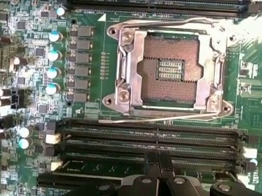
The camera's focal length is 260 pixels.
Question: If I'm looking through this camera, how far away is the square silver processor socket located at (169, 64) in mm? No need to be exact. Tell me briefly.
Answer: It's roughly 204 millimetres from the lens.

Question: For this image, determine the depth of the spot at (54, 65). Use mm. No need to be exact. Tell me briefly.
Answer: Maybe 213 millimetres.

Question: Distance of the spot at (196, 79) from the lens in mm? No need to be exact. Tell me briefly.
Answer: 202 millimetres.

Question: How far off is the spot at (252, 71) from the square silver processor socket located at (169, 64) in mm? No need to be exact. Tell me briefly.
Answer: Roughly 65 millimetres in a straight line.

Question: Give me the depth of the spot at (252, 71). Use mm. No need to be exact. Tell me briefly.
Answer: Around 201 millimetres.

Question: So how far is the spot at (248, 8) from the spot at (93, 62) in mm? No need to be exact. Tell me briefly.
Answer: Approximately 123 millimetres.

